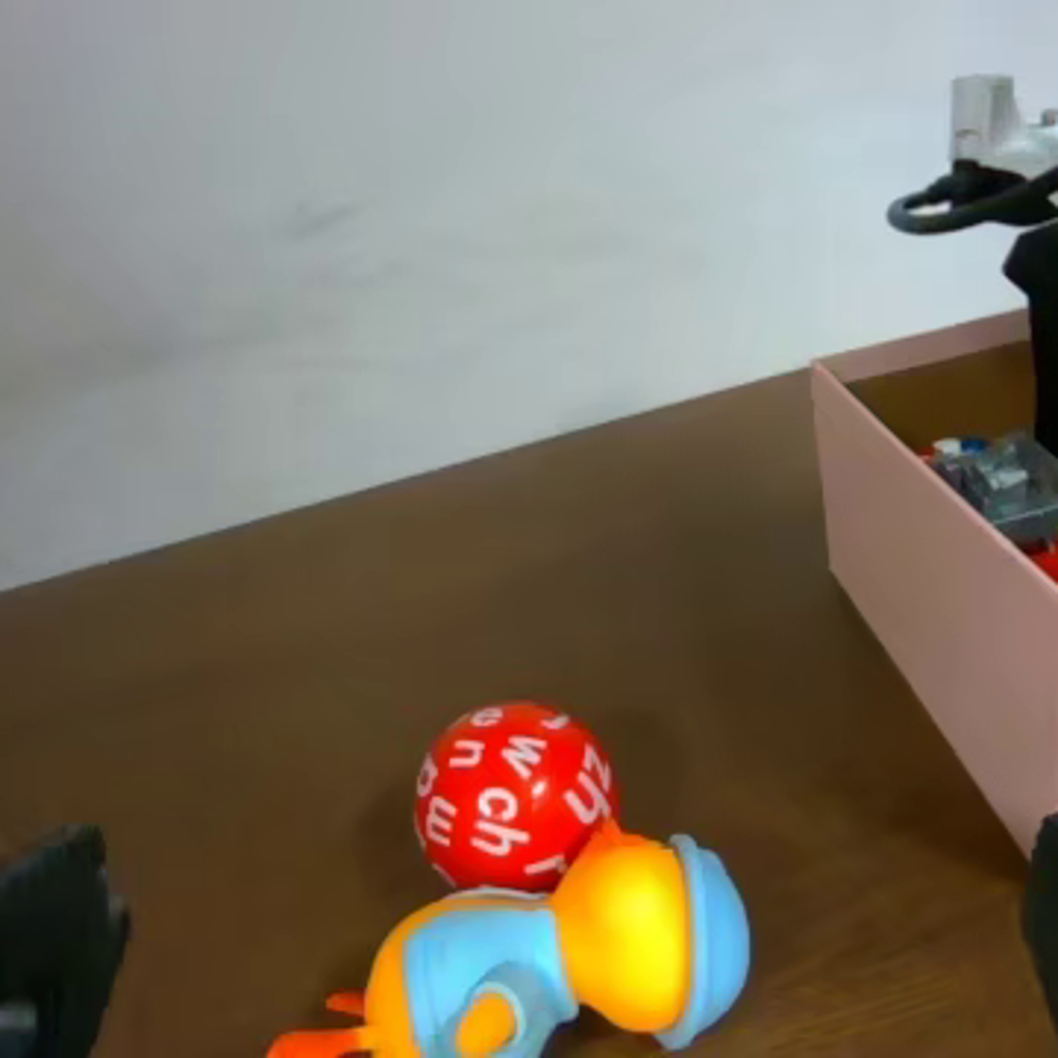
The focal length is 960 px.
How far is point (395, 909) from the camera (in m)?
0.324
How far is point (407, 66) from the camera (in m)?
0.533
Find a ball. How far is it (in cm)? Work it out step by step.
Position in the image: (515, 794)
Edges: (415, 797), (615, 797)
Size in pixels = 615 − 415 = 200 px
Physical size ≈ 6.3 cm
Depth = focal length × physical size / size in pixels = 960 × 6.3 / 200 = 30.2 cm
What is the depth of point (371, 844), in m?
0.352
